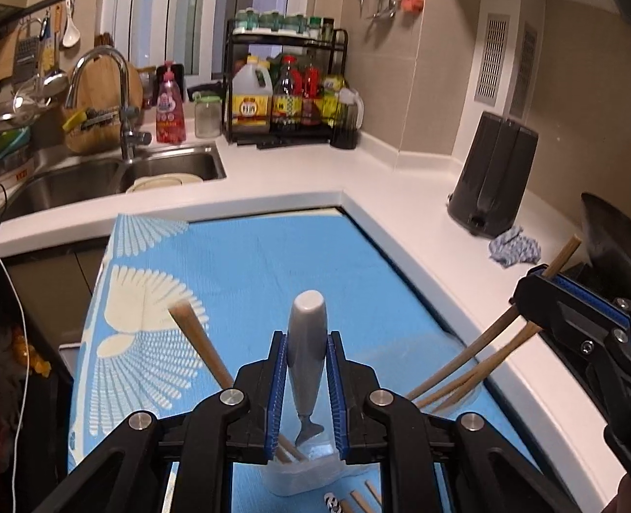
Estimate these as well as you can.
From where this photo was taken, how far away is pixel (370, 45)? [m] 0.759m
How far from pixel (450, 120) is pixel (370, 45)? [m] 0.342m
Which lies at the greater depth: pixel (241, 299) or pixel (56, 345)? pixel (56, 345)
